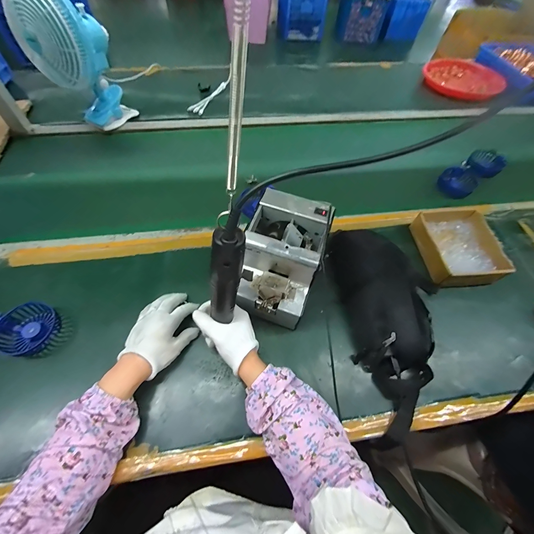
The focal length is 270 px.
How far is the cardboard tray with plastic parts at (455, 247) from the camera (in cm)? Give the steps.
Edge pixels: (409, 225), (514, 271)
Real span ≈ 24.2 cm
Apparent span = √((514 − 409)² + (271 − 225)²) = 115 px
Distance = focal length × real span / apparent span = 270 × 24.2 / 115 = 56.8 cm
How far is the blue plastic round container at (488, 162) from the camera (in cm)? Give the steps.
Edge pixels: (465, 163), (506, 163)
Real span ≈ 11.2 cm
Apparent span = 506 − 465 = 41 px
Distance = focal length × real span / apparent span = 270 × 11.2 / 41 = 73.8 cm
